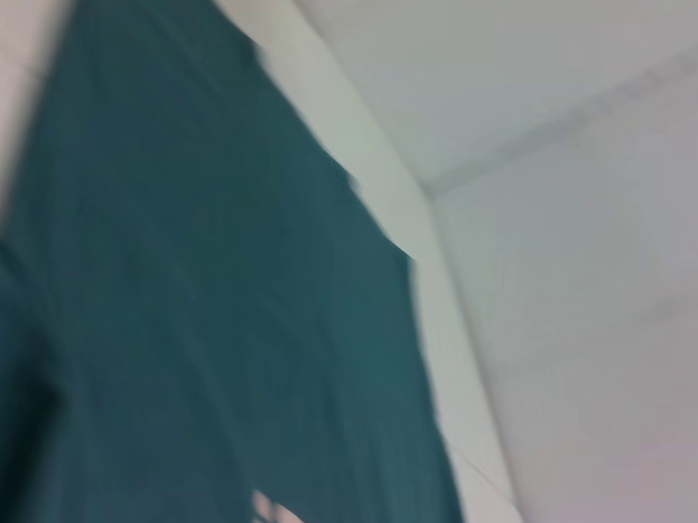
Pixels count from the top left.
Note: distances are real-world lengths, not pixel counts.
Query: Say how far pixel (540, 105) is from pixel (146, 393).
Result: 99 centimetres
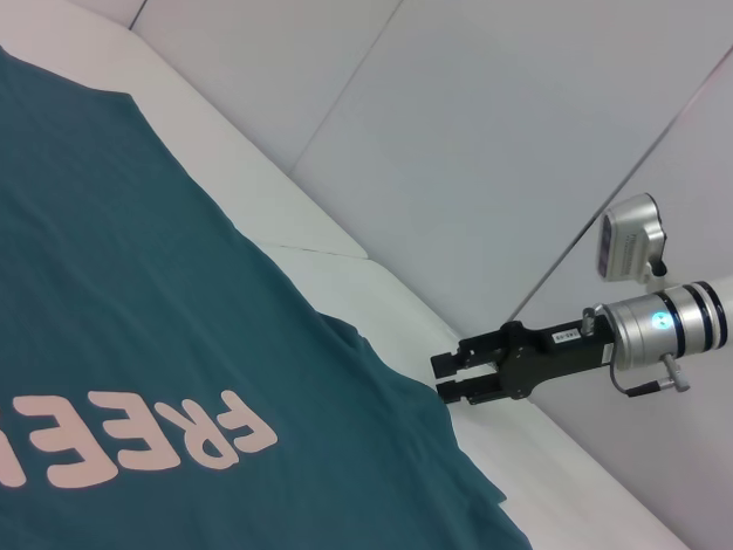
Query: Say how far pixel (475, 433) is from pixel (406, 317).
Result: 19 centimetres
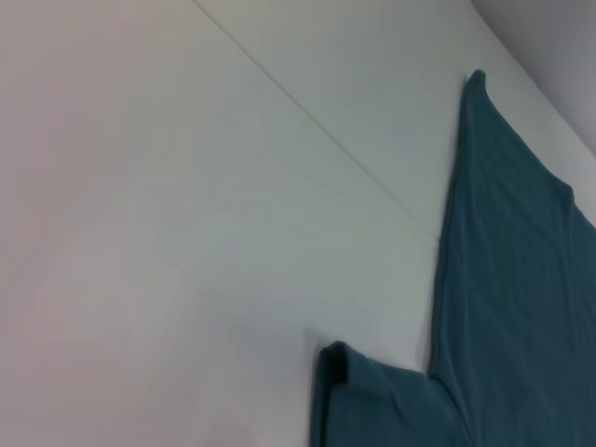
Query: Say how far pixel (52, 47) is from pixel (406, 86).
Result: 32 centimetres
